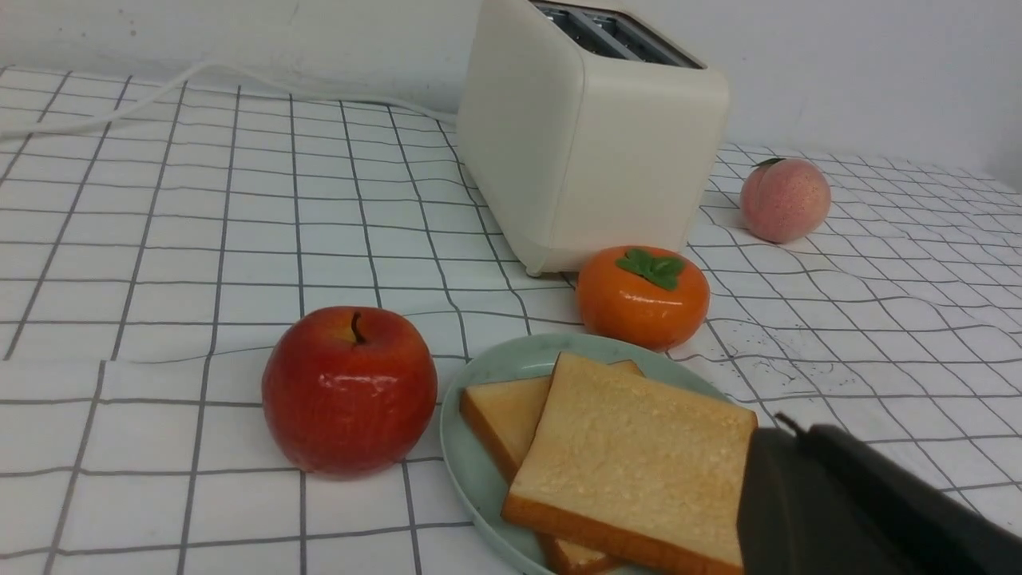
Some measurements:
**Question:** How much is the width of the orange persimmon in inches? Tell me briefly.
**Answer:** I'd say 3.4in.

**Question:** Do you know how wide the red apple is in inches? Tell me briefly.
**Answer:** I'd say 3.1in.

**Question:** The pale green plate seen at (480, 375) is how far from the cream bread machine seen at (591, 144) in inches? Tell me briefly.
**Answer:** Around 6.3in, point to point.

